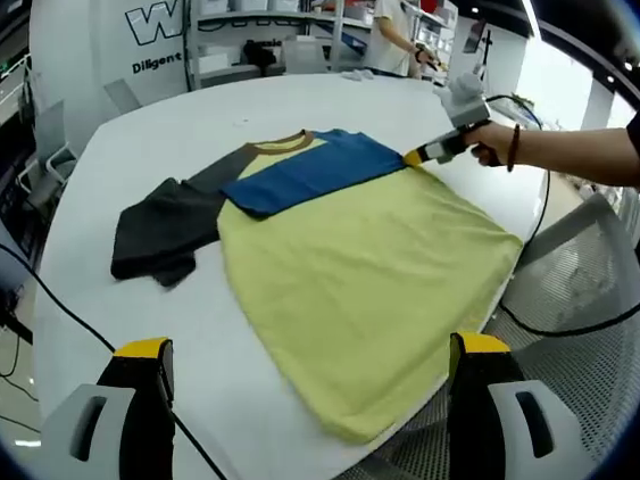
further back: the shirt @ x=363, y=265 or the point at x=412, y=314 = the shirt @ x=363, y=265
camera-to-white table @ x=111, y=163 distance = 36.7 centimetres
the point at x=440, y=156 z-depth = 33.2 centimetres
distance camera to the point at x=142, y=307 = 18.1 centimetres
the point at x=393, y=93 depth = 87.9 centimetres
the point at x=202, y=50 or the point at x=212, y=389 in front = the point at x=212, y=389
the white table @ x=111, y=163 distance from the point at x=212, y=389 = 52.4 centimetres
